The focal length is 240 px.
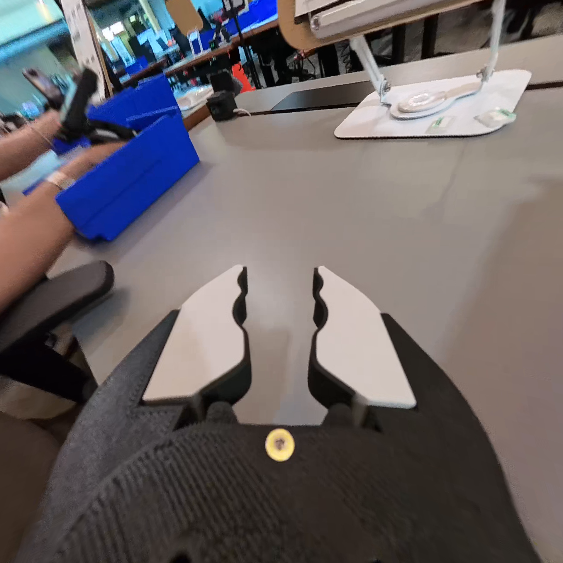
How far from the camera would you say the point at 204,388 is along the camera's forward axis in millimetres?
65

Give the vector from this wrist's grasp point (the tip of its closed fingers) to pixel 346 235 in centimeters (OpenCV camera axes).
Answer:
(7.0, -4.3, 11.0)

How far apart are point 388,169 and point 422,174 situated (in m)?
0.04

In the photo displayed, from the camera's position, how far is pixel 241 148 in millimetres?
503

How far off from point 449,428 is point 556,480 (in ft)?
0.40

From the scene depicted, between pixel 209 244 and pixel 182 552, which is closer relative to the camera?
pixel 182 552

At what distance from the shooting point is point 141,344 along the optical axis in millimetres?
78

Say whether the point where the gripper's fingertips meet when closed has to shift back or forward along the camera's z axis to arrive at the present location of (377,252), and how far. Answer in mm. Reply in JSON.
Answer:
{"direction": "forward", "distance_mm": 83}

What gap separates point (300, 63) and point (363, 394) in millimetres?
3126

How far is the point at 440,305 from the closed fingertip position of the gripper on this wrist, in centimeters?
12.9

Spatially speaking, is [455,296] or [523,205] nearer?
[455,296]

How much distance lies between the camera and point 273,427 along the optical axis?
2.11 inches

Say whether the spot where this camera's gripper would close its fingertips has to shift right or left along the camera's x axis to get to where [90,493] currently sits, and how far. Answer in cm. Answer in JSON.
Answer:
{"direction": "left", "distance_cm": 3.7}

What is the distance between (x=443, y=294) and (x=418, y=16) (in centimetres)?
28.0

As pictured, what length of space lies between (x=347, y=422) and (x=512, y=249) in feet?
0.72

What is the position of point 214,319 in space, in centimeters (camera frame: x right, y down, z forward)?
(-2.5, 1.4, 9.0)

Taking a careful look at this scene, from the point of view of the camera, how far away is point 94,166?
412mm

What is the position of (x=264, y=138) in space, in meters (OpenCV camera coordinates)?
(-0.035, -0.297, 0.492)

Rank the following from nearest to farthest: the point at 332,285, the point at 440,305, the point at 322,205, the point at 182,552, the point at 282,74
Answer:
the point at 182,552 < the point at 332,285 < the point at 440,305 < the point at 322,205 < the point at 282,74

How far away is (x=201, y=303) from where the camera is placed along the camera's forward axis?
0.321ft

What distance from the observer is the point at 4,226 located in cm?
32.2

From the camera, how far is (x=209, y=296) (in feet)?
0.34

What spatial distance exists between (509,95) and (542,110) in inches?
1.94

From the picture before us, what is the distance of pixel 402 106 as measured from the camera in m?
0.36

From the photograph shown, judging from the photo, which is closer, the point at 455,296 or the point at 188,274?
the point at 455,296

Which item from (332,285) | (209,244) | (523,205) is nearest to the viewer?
(332,285)

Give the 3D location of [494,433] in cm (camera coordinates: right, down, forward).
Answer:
(11.7, 8.4, 13.0)
